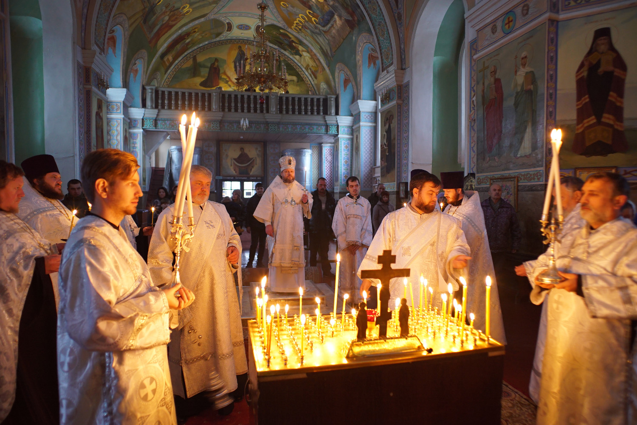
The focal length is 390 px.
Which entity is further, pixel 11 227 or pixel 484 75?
pixel 484 75

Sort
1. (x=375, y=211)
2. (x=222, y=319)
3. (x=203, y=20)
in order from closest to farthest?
(x=222, y=319) < (x=375, y=211) < (x=203, y=20)

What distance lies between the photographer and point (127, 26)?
11.7 metres

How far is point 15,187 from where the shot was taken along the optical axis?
235 cm

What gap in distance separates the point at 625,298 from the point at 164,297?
6.91ft

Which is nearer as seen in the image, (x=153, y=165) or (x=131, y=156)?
(x=131, y=156)

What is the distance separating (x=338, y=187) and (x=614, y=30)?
10.9 meters

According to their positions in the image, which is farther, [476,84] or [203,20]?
[203,20]

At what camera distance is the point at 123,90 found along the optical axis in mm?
12117

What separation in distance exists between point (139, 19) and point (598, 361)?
14190mm

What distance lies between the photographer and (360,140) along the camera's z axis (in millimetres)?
13781

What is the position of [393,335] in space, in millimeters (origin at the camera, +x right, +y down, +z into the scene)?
(366, 599, 1918)

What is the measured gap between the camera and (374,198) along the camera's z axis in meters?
9.40

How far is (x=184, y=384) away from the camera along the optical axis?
2.81 metres

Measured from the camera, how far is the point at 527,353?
390cm

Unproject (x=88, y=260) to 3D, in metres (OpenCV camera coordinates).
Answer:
(-0.82, 0.17, 1.40)

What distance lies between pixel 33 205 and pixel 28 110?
6074 millimetres

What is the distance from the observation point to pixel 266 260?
9227mm

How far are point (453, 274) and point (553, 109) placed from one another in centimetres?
380

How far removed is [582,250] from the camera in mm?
2160

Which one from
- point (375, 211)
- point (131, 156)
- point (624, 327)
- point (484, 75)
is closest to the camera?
point (131, 156)

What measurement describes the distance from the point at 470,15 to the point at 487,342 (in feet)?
20.8

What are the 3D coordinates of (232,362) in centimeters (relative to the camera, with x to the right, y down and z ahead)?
(-63, 110, 289)
